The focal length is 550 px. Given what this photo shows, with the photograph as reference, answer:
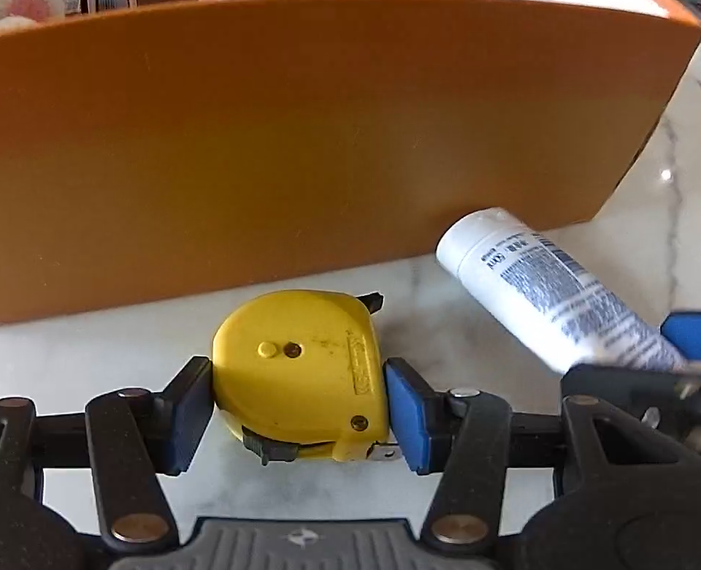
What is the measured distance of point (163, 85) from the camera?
0.397 ft

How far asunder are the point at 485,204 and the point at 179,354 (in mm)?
131

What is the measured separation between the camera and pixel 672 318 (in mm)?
179

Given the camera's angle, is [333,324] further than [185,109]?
Yes

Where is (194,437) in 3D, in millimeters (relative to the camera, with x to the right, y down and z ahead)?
(-36, 36, 120)

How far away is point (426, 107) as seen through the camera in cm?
15.8

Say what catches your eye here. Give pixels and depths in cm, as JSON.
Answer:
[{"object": "yellow tape measure", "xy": [301, 373], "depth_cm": 14.6}, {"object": "orange box", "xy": [228, 161], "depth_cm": 14.9}, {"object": "tube", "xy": [542, 292], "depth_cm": 18.0}]

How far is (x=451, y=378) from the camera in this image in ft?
0.650

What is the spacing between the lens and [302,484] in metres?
0.168

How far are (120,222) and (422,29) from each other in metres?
0.104

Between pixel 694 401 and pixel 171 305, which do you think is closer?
pixel 694 401

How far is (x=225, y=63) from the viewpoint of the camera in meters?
0.122

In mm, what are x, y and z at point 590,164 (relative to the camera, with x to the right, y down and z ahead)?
(105, -50, 215)

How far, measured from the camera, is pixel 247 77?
128 millimetres

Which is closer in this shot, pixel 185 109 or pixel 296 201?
pixel 185 109

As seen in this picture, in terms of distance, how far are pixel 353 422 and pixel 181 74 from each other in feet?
0.328

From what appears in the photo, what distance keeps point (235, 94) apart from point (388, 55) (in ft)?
0.139

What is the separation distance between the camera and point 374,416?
143mm
